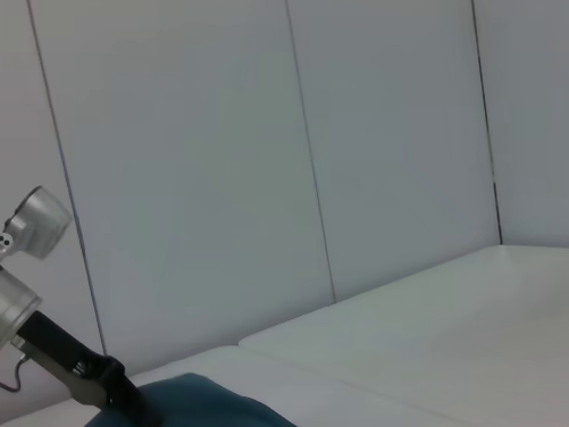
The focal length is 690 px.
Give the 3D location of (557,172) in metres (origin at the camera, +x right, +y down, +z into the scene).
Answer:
(0.455, -0.069, 1.175)

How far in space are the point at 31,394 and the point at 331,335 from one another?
402 millimetres

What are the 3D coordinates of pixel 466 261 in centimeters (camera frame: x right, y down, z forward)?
(32.1, 8.6, 123.3)

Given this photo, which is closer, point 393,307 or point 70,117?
point 70,117

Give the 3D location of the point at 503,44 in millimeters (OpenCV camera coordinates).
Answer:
(373, -288, 1199)

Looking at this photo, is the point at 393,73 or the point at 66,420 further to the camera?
the point at 393,73

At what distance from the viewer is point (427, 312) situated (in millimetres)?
985

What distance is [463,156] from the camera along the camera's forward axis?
4.120ft

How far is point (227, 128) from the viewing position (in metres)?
1.010

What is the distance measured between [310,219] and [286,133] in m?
0.143

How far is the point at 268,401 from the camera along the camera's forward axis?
0.767 m

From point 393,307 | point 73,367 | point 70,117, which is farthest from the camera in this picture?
point 393,307

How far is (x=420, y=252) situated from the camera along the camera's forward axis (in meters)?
1.225

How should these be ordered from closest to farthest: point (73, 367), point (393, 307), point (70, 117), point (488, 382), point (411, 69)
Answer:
point (73, 367) → point (488, 382) → point (70, 117) → point (393, 307) → point (411, 69)

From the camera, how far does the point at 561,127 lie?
114.7 centimetres

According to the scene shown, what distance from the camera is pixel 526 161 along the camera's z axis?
1220 millimetres

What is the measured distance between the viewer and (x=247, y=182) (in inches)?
40.62

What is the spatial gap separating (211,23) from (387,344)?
51.0 cm

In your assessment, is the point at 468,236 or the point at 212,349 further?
the point at 468,236

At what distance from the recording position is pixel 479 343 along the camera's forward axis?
833 millimetres

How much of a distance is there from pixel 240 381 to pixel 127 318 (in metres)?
0.198

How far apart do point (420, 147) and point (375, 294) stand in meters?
0.274

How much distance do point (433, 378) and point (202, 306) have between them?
0.377 m
